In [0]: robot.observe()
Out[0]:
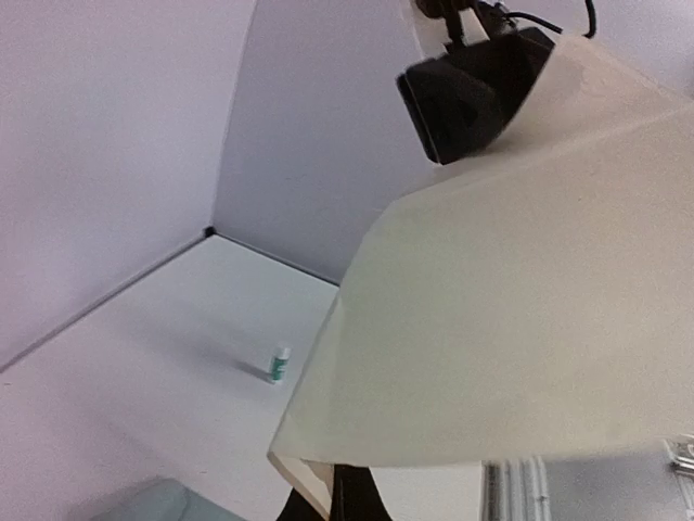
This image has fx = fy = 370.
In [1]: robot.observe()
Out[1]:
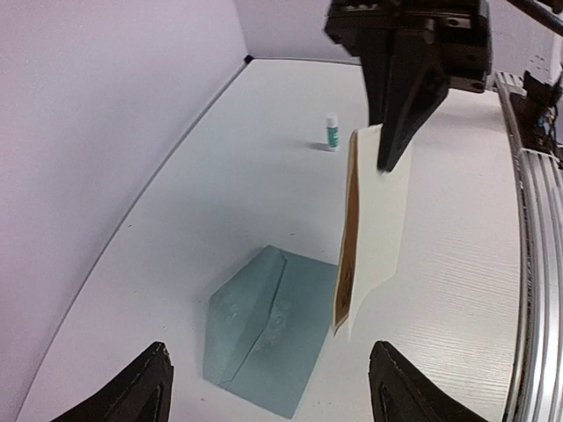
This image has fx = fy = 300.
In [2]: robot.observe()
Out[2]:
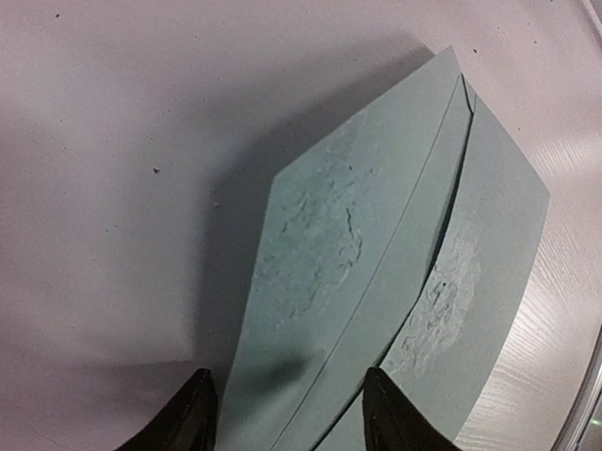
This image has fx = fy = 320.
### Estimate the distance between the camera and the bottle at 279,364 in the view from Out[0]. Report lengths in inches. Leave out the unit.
22.3

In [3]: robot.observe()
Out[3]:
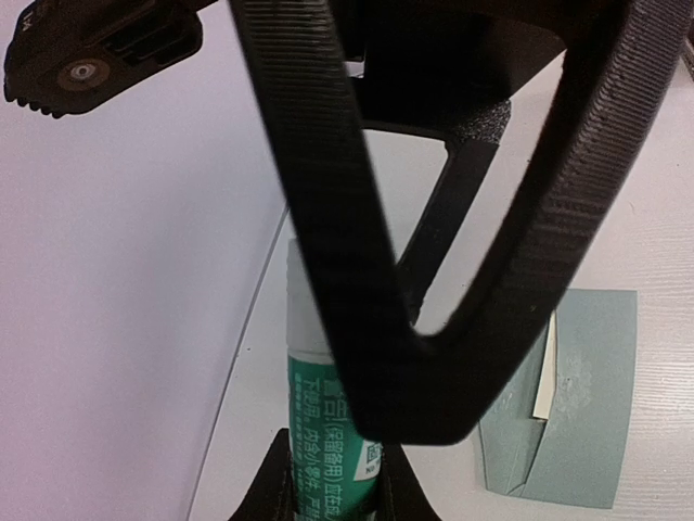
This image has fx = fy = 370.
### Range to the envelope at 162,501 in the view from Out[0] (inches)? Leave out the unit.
12.9

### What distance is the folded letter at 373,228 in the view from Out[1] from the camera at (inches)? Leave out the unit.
6.8

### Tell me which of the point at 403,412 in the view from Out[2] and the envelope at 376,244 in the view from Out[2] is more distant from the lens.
envelope at 376,244 in the view from Out[2]

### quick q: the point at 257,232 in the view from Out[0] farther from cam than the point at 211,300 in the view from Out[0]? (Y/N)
Y.

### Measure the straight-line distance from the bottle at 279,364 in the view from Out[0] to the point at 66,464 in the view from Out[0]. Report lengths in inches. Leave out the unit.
14.1

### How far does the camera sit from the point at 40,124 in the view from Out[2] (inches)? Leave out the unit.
2.9

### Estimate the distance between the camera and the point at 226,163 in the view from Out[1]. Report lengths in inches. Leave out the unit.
23.2

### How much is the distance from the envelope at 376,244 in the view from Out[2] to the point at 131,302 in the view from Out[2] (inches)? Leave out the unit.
3.2

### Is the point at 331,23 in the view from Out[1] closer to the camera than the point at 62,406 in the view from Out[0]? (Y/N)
Y.

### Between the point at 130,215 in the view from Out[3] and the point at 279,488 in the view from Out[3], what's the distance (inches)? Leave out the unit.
19.6

